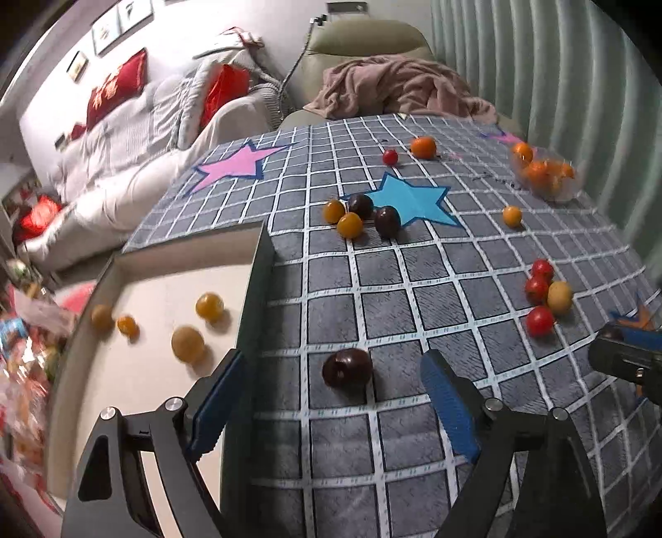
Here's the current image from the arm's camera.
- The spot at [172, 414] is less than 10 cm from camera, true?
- yes
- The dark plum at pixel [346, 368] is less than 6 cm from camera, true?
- no
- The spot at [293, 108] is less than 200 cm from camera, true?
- yes
